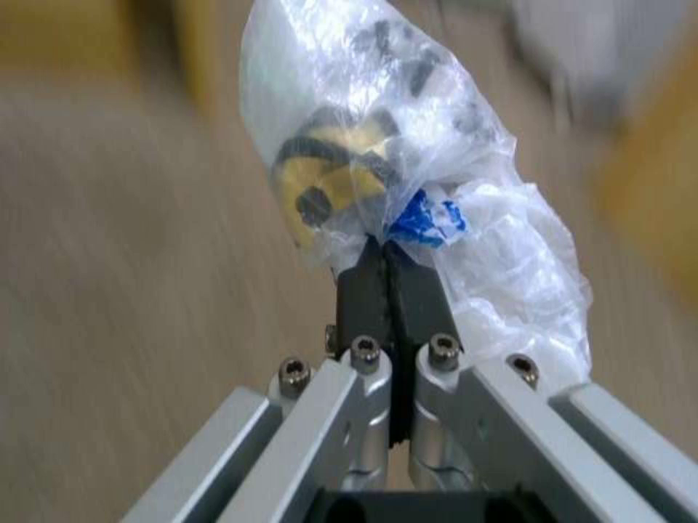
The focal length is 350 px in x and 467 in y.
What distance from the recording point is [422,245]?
13.3 cm

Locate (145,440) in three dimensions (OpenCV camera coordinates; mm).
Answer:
(-188, 124, 324)

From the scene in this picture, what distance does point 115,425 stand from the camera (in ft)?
1.07

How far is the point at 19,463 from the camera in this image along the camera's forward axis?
29.6cm

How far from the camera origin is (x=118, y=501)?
0.29 metres

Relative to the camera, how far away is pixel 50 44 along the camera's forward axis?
472mm

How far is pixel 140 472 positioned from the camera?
30.9 centimetres

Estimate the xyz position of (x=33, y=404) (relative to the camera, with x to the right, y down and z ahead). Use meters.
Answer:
(-0.291, 0.099, 0.324)

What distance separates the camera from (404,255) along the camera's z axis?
13.1 centimetres

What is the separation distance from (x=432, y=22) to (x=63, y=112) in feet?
2.25

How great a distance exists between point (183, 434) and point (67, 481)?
9.0 cm

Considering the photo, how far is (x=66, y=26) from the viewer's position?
18.37 inches

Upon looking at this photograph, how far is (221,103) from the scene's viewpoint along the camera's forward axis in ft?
1.94

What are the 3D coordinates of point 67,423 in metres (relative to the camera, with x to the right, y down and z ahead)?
(-0.257, 0.111, 0.321)

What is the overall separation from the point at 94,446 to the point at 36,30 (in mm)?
424

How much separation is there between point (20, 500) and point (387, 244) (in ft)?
1.13
